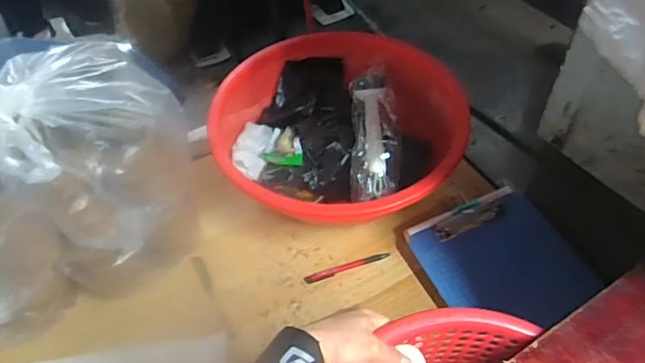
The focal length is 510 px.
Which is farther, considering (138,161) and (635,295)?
(138,161)

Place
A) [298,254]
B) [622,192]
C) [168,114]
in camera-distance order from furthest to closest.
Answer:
[298,254], [168,114], [622,192]

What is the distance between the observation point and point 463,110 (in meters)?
0.81

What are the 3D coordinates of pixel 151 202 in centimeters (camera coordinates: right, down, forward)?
(-23.7, 3.0, 70.0)

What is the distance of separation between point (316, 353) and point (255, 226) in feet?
1.63

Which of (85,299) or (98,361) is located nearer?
(98,361)

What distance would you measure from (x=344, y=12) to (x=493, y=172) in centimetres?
109.6

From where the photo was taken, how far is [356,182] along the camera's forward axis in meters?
0.78

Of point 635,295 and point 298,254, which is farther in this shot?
point 298,254

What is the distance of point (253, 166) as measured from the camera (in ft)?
2.89

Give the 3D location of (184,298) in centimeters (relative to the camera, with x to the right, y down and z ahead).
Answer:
(-20.5, 17.3, 75.0)

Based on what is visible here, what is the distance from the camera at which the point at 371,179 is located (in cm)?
75.2

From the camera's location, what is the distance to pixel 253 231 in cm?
88.2

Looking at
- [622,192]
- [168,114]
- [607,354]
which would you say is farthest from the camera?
[168,114]

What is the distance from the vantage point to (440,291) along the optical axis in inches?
29.13

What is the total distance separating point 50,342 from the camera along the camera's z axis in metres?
0.76

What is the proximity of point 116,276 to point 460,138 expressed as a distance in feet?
1.79

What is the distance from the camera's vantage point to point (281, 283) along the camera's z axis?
2.661 feet

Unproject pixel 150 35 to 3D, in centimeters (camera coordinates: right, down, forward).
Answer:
(-78.4, -66.6, 229.8)

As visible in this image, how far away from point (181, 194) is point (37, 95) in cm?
22.4

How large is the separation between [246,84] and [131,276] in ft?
1.28

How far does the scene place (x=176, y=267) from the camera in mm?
793

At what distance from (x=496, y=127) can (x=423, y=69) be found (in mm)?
1371
